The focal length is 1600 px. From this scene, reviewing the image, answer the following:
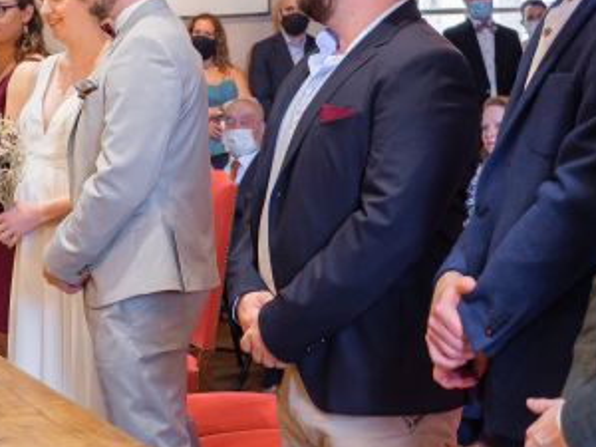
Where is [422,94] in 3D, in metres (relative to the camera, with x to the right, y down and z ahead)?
(0.22, -0.23, 2.83)

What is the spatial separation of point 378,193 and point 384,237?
81 millimetres

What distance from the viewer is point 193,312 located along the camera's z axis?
3.88 metres

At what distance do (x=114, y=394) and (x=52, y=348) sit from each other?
62 centimetres

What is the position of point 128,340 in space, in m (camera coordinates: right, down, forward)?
(-0.40, 0.28, 3.77)

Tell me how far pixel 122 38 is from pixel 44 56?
1376mm

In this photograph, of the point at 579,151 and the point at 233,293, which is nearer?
the point at 579,151

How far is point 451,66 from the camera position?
9.44ft

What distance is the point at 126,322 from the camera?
149 inches

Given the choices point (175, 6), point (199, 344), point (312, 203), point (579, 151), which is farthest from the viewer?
point (175, 6)

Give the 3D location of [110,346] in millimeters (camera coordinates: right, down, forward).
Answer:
(-445, 292, 3784)

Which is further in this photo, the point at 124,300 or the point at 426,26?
the point at 124,300

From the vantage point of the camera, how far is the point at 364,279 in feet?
9.15

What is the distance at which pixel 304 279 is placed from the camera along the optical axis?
111 inches

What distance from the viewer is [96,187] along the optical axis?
3.73 meters

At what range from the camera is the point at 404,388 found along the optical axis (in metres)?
2.87

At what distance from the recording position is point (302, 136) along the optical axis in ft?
9.68

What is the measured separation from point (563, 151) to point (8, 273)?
9.48 feet

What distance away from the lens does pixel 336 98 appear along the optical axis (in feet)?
9.55

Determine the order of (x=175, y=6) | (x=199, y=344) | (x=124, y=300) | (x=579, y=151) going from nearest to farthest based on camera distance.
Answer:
1. (x=579, y=151)
2. (x=124, y=300)
3. (x=199, y=344)
4. (x=175, y=6)

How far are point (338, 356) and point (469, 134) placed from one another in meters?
0.46

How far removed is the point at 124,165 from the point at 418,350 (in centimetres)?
110

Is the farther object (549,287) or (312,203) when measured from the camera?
(312,203)
